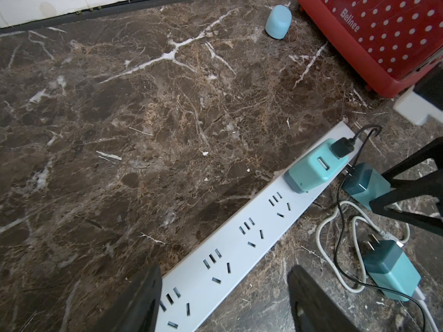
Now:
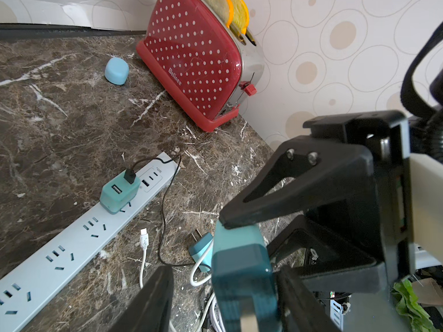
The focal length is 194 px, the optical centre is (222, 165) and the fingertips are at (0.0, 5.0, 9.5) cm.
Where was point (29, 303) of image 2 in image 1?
[229, 275]
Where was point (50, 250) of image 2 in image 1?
[241, 220]
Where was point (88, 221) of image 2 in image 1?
[273, 195]
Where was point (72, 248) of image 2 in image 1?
[261, 224]
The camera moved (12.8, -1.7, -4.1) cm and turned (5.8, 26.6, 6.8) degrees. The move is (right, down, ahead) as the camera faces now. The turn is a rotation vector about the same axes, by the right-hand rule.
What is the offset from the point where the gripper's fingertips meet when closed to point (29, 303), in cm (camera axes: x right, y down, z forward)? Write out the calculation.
Match in image 1: (229, 275)
Lens distortion: small
With the camera's turn undone = (229, 275) rotated by (-5.8, -26.6, -6.8) degrees = (148, 318)
Disparity in x = 148 - 29 = 119 px
Pixels from centre = 148 - 222 = -74 px
Depth = (focal length * move right - pixels from centre * move ahead) / disparity = (194 * 12.8 - (-74) * (-4.1)) / 119 = (2483.2 - 303.4) / 119 = 2179.8 / 119 = 18.3 cm
Right of the camera: about -18.4 cm
Down from the camera: about 12.3 cm
From the fingertips = (right, down, depth) - fingertips = (-18.4, 12.3, 18.3) - (0.0, 5.0, 9.5) = (-18.4, 7.3, 8.8) cm
If I closed now, would that point be between the fingertips? no
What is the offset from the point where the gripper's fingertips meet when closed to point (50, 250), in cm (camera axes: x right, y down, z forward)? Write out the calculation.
Match in image 1: (241, 220)
Lens distortion: small
With the camera's turn undone = (241, 220) rotated by (-5.8, -26.6, -6.8) degrees = (155, 249)
Disparity in x = 155 - 50 = 105 px
Pixels from centre = 155 - 222 = -67 px
Depth = (focal length * move right - pixels from centre * move ahead) / disparity = (194 * 12.8 - (-67) * (-4.1)) / 105 = (2483.2 - 274.7) / 105 = 2208.5 / 105 = 21.0 cm
Right of the camera: about -18.7 cm
Down from the camera: about 8.7 cm
From the fingertips = (right, down, depth) - fingertips = (-18.7, 8.7, 21.0) - (0.0, 5.0, 9.5) = (-18.7, 3.7, 11.5) cm
If I closed now, would that point be between the fingertips? no
